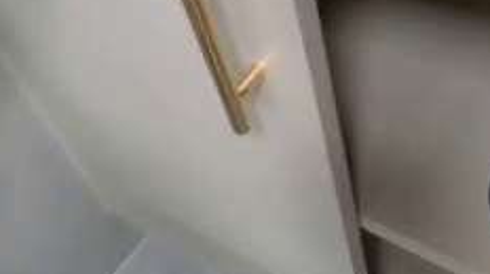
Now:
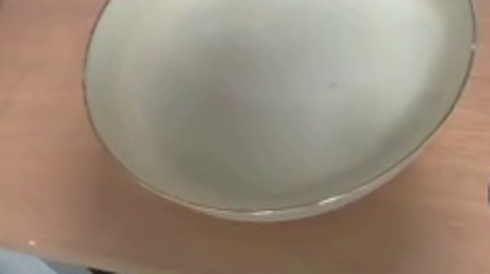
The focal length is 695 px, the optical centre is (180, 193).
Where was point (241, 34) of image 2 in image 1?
out of view
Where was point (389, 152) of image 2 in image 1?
out of view
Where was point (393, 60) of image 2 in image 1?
out of view
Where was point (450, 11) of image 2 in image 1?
out of view
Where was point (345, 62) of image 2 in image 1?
out of view
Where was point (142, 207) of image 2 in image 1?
out of view
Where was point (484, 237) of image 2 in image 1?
out of view
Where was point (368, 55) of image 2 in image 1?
out of view
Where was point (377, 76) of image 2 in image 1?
out of view
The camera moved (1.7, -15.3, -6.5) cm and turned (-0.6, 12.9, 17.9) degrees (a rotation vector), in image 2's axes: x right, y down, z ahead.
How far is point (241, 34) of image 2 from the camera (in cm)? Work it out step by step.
In image 1: out of view, so can't triangulate
Estimated depth ≈ 30.5 cm
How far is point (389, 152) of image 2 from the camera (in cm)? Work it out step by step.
In image 1: out of view, so can't triangulate
Estimated depth ≈ 25.6 cm
